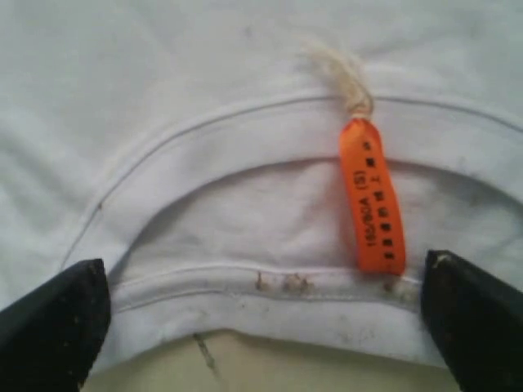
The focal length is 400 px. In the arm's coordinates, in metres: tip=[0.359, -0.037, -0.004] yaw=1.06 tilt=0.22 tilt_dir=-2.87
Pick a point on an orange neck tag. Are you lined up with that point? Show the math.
Orange neck tag: pixel (372, 196)
Going straight down, the gripper lands at: (271, 267)
Offset right in the image: about 0.029 m
Offset up in the image: about 0.028 m
Image right, in the arm's axes = (cos(yaw), sin(yaw)) = (cos(1.06), sin(1.06)) = (0.489, 0.872)
Image up, in the arm's axes = (-sin(yaw), cos(yaw)) = (-0.872, 0.489)
Move = offset right * image right + offset up * image up = 0.029 * (0.489, 0.872) + 0.028 * (-0.872, 0.489) = (-0.010, 0.039) m
New position = tip + move = (0.359, -0.037) + (-0.010, 0.039) = (0.349, 0.002) m
Length of the move = sqrt((-0.010)^2 + 0.039^2) = 0.040 m
Lined up (within 0.02 m)? 0.040 >= 0.02, so no
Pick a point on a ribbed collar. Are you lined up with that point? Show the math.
Ribbed collar: pixel (245, 286)
Going straight down, the gripper lands at: (271, 267)
Offset right in the image: about -0.009 m
Offset up in the image: about -0.007 m
Image right, in the arm's axes = (cos(yaw), sin(yaw)) = (cos(1.06), sin(1.06)) = (0.489, 0.872)
Image up, in the arm's axes = (-sin(yaw), cos(yaw)) = (-0.872, 0.489)
Move = offset right * image right + offset up * image up = -0.009 * (0.489, 0.872) + (-0.007) * (-0.872, 0.489) = (0.002, -0.011) m
New position = tip + move = (0.359, -0.037) + (0.002, -0.011) = (0.361, -0.048) m
Length of the move = sqrt(0.002^2 + (-0.011)^2) = 0.011 m
Lined up (within 0.02 m)? 0.011 < 0.02, so yes
